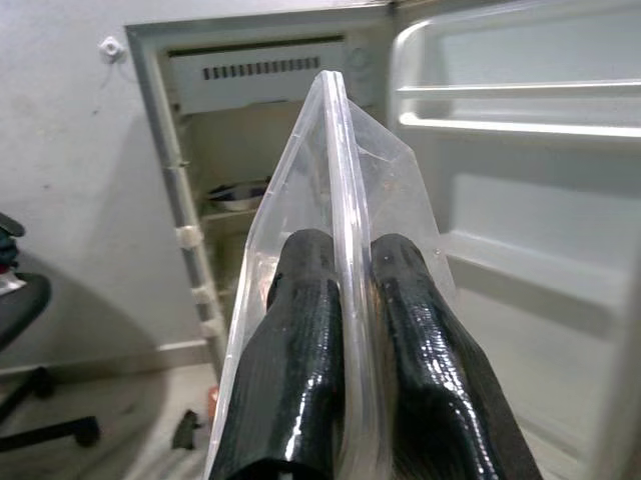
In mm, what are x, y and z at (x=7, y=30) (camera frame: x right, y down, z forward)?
(-718, -468, 925)

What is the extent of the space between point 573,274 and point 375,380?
0.55 metres

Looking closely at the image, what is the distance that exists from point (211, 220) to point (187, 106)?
0.734ft

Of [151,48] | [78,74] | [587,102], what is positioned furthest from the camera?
[78,74]

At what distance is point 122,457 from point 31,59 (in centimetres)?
99.3

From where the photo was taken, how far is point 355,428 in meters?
0.07

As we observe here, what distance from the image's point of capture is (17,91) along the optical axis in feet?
3.17

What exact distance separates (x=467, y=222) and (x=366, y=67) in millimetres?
344

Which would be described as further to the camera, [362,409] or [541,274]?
[541,274]

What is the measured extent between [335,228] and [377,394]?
0.120 ft

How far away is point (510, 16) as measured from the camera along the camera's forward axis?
500 millimetres

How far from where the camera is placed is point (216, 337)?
0.81 meters

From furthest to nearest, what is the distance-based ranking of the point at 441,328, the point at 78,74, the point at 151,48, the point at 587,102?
the point at 78,74 → the point at 151,48 → the point at 587,102 → the point at 441,328

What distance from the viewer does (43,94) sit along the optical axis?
97.7 cm

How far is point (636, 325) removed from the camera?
1.471 ft

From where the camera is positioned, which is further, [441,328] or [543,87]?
[543,87]

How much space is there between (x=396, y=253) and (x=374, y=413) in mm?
30

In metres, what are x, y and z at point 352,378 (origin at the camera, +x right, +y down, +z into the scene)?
(0.005, 0.024, 0.066)

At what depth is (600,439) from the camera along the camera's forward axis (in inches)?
21.22

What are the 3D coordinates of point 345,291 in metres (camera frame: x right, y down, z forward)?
(0.004, 0.011, 0.076)

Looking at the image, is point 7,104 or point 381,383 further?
point 7,104

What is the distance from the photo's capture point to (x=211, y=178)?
3.179 feet

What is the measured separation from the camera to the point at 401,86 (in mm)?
575
